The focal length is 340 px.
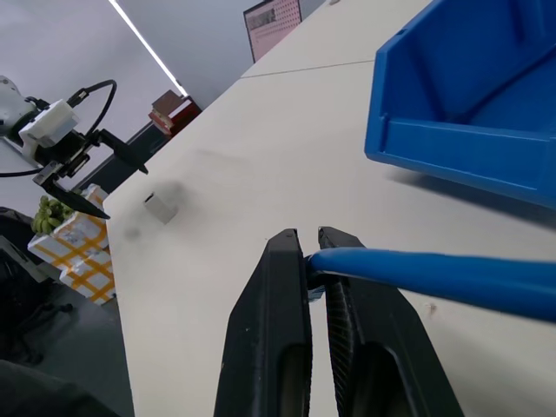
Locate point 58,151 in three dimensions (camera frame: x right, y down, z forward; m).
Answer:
(-0.235, -0.067, 0.372)

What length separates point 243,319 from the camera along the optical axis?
0.065 m

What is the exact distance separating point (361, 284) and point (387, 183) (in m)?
0.173

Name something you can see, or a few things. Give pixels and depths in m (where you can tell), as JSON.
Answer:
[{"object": "bin", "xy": [469, 95], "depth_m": 0.204}, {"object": "cable", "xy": [433, 274]}]

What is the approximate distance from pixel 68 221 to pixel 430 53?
1.606 metres

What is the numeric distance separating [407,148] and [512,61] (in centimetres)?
10.4

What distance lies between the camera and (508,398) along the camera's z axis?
122 millimetres

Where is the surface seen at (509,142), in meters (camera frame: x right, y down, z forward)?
(0.091, -0.027, 0.130)

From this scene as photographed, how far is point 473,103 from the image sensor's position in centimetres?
20.7

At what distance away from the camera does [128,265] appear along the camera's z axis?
0.377 m

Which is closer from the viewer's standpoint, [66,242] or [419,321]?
[419,321]

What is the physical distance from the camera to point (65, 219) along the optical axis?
4.953 feet

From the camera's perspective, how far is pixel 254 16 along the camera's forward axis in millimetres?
937

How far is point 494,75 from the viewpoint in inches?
8.15

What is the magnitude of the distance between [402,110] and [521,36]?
0.097 m

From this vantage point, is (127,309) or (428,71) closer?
(428,71)

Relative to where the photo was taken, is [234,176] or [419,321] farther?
[234,176]

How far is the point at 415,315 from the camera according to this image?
65mm
